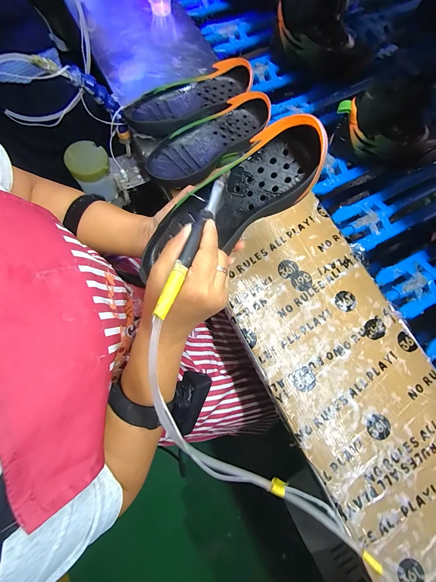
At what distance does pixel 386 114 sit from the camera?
1.385ft

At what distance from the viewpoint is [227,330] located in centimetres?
54.8

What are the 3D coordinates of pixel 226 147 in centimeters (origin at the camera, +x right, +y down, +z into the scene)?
(1.6, -26.3, 45.6)

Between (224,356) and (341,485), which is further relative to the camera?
(224,356)

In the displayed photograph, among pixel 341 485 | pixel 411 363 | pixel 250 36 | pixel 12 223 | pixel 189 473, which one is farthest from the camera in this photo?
pixel 189 473

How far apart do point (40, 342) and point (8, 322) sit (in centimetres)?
2.5

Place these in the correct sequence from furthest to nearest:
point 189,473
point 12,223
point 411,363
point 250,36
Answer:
point 189,473 > point 250,36 > point 411,363 > point 12,223

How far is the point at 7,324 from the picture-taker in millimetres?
175

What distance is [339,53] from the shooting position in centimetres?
54.0

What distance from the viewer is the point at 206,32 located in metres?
0.608

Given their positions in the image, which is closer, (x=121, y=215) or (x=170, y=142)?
(x=121, y=215)

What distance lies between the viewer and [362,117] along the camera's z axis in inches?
17.10

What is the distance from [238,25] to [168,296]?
77.1 cm

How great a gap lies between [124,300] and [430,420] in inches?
18.05

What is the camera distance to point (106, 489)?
23.4cm

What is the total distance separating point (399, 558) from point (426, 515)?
0.065 m

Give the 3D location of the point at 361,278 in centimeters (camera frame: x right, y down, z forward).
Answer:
(23.8, -2.1, 41.2)

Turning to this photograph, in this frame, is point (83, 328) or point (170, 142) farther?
point (170, 142)

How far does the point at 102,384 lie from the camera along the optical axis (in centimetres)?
22.0

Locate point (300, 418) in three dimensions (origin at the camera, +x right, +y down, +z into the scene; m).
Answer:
(0.117, 0.181, 0.354)

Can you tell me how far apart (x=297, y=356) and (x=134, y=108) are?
1.690 ft

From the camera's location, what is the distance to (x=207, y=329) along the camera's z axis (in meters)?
0.505

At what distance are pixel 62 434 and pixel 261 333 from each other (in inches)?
10.80
